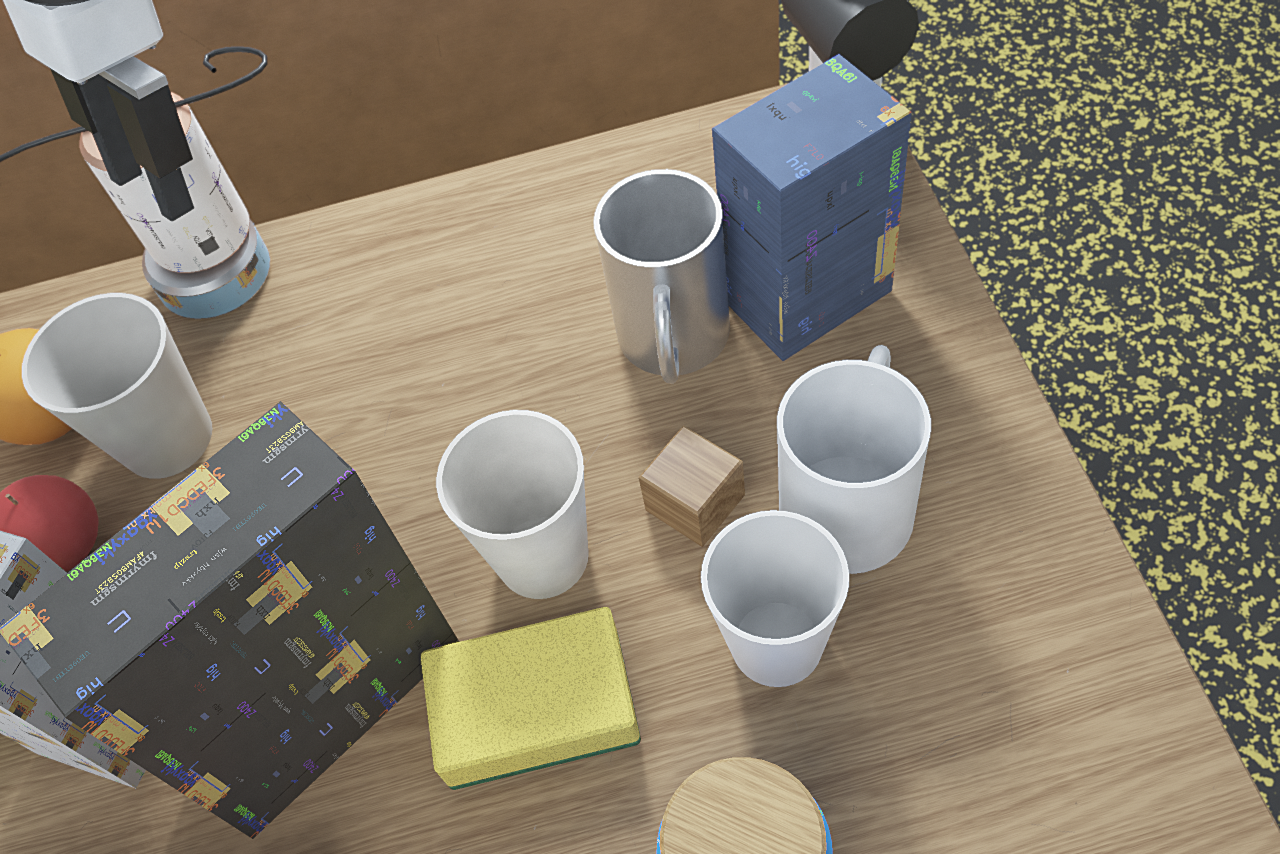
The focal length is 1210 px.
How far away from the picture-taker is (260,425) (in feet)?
1.871

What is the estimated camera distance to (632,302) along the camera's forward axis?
29.72 inches

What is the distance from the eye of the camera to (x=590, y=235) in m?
0.888

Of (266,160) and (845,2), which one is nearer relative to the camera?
(845,2)

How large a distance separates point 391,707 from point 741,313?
34.3cm

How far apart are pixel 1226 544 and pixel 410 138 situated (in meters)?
1.089

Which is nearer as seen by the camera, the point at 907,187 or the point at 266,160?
the point at 907,187

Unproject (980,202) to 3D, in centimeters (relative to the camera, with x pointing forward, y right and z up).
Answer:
(183.4, 51.5, 34.0)

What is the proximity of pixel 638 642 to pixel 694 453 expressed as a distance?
0.384 feet

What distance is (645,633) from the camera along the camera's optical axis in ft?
2.354

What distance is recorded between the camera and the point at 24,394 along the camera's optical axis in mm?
786

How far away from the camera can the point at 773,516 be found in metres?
0.647

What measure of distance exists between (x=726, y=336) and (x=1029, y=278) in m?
1.069

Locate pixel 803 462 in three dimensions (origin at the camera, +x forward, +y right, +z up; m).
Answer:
(0.751, 0.101, -0.022)

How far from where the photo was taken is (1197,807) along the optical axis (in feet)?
2.077

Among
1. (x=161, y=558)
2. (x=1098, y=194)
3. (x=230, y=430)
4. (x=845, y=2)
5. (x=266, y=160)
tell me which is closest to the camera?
(x=161, y=558)

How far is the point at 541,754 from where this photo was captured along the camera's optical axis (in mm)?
661
